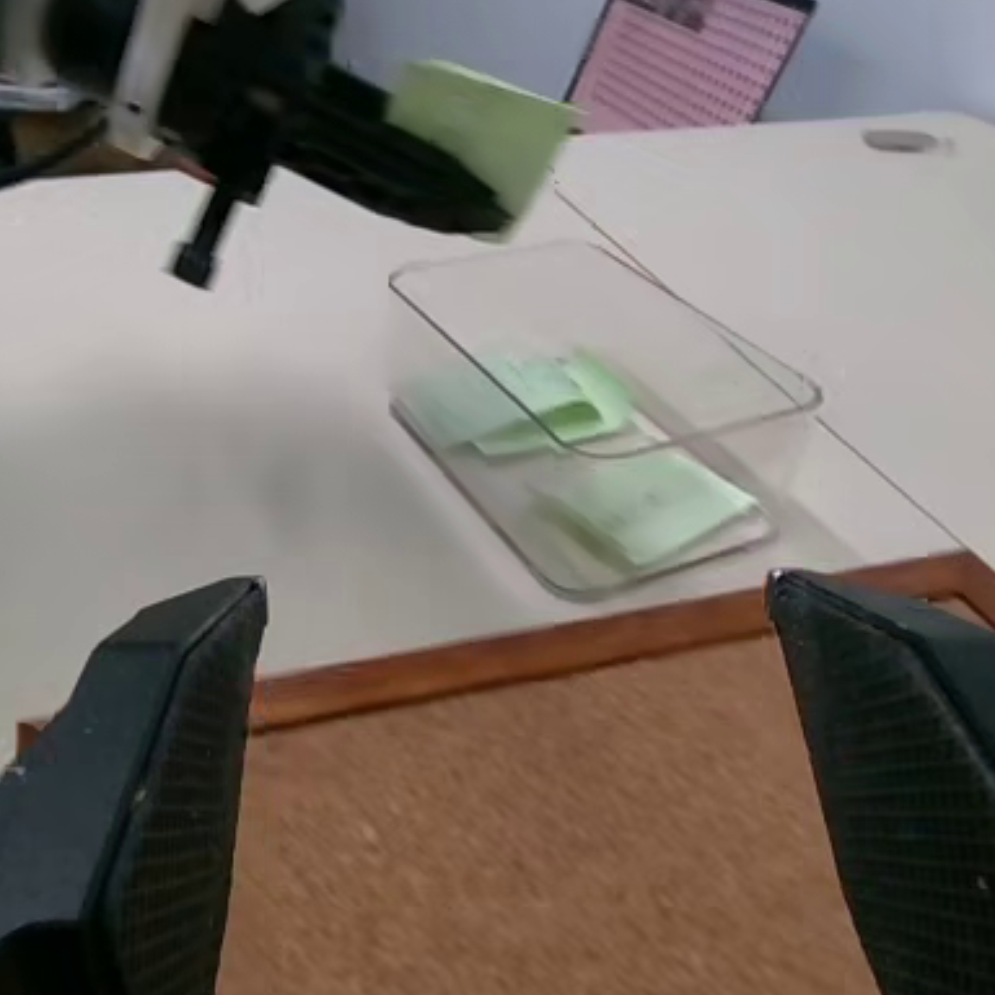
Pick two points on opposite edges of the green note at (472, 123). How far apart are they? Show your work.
Real size ≈ 4.8 cm
Edge pixels: (401, 86), (550, 165)
Apparent size = √((550 − 401)² + (165 − 86)²) = 169 px
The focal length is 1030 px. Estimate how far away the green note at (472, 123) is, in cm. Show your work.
Distance from the camera = focal length × real size ÷ apparent size = 1030 × 4.8 ÷ 169 = 29.3 cm
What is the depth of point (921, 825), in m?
0.072
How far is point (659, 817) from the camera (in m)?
0.238
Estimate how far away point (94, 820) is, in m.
0.062
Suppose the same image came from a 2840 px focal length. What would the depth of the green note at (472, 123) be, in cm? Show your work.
Distance from the camera = focal length × real size ÷ apparent size = 2840 × 4.8 ÷ 169 = 80.7 cm
